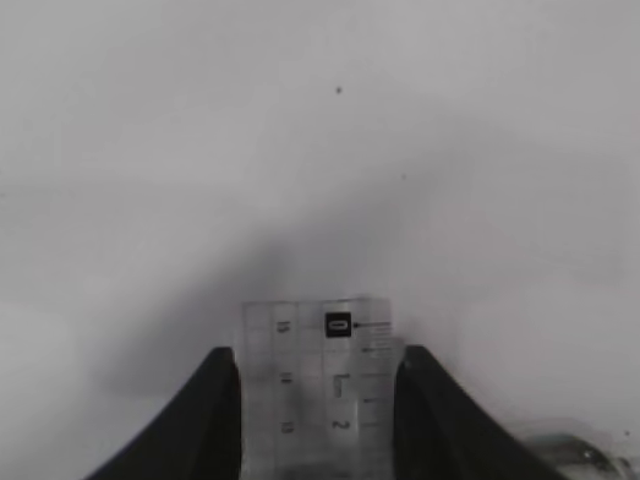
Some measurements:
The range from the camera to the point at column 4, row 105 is 11.8 centimeters.
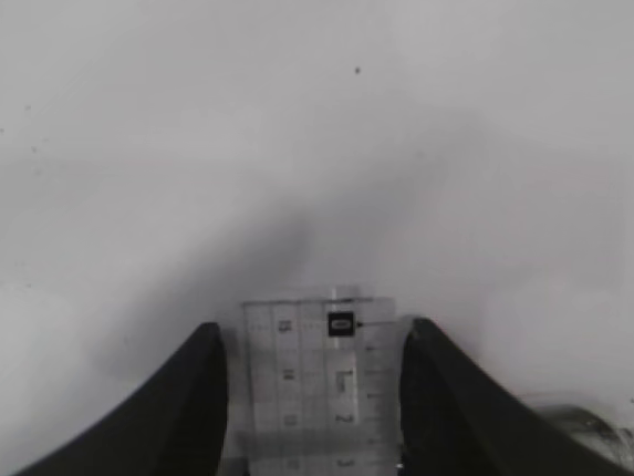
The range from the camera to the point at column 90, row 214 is 11.6 centimeters.
